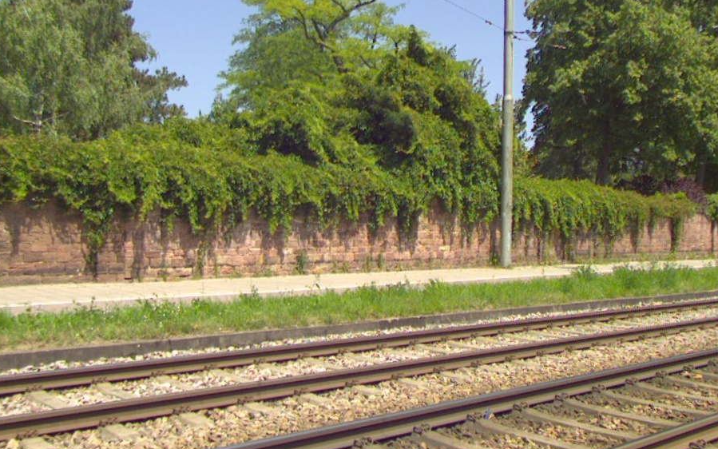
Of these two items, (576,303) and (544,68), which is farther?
(544,68)

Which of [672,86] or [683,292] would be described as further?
[672,86]

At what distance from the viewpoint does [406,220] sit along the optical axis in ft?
68.7

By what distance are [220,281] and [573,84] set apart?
26482mm

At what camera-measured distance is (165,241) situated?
15582 millimetres

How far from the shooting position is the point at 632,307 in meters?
15.8

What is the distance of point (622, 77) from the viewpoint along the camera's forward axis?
3647cm

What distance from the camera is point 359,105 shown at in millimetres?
21906

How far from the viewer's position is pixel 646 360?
28.4 feet

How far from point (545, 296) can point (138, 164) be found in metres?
7.87

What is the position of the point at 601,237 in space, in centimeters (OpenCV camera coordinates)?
(851, 44, 2870)

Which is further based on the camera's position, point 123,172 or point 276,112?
point 276,112

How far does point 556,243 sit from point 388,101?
28.6 feet

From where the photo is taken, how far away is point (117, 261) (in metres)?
14.7

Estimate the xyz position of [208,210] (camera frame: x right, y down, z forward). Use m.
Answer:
(-3.09, -0.28, 16.09)

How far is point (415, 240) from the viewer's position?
21.4 meters

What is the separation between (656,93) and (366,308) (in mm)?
32411

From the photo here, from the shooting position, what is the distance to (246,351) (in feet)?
28.6

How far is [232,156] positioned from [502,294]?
21.1 ft

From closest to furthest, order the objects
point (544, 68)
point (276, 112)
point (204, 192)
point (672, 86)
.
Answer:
point (204, 192), point (276, 112), point (672, 86), point (544, 68)

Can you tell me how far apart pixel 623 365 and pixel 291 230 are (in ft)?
34.5

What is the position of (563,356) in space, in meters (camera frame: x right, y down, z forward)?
(2.43, 1.52, 9.68)

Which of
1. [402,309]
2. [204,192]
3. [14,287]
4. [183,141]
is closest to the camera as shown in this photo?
[402,309]
